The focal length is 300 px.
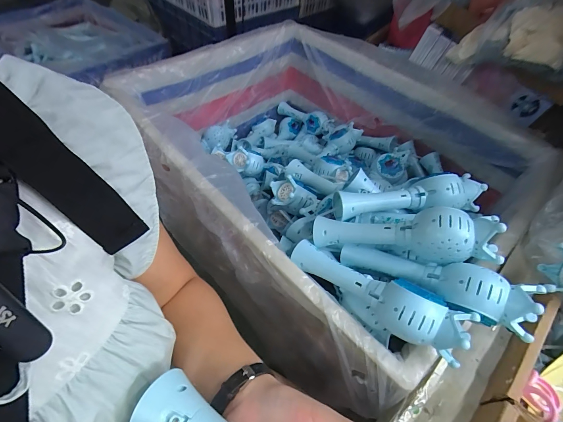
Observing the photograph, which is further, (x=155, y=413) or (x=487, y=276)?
(x=487, y=276)

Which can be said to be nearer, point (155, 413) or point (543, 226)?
point (155, 413)

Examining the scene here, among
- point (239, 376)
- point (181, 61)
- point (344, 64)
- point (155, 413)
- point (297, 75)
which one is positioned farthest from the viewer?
point (297, 75)

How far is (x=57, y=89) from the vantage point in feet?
0.60

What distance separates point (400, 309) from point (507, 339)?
0.600 feet

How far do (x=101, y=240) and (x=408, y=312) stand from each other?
0.30 metres

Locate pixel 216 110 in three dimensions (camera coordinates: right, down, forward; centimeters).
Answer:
(-19.8, -30.8, 91.1)

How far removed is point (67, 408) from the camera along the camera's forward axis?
0.19 m

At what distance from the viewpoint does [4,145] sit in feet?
0.52

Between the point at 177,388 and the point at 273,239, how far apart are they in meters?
0.24

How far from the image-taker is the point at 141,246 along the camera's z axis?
0.779 feet

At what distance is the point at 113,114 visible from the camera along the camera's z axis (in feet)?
0.65

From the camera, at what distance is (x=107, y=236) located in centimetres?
20.2

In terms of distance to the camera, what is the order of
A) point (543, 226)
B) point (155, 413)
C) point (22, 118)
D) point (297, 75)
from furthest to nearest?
point (297, 75) → point (543, 226) → point (155, 413) → point (22, 118)

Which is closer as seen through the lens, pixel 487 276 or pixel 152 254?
pixel 152 254

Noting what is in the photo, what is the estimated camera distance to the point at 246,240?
0.44 m

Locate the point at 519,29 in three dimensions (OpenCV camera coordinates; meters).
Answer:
(0.457, -0.349, 0.568)

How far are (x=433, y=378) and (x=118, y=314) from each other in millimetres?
353

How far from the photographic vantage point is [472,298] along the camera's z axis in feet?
1.09

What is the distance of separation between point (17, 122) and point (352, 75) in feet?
2.70

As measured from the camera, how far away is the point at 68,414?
195mm

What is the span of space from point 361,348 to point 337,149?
0.59m

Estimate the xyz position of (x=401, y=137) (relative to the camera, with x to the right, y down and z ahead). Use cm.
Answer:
(33.1, -20.2, 81.8)
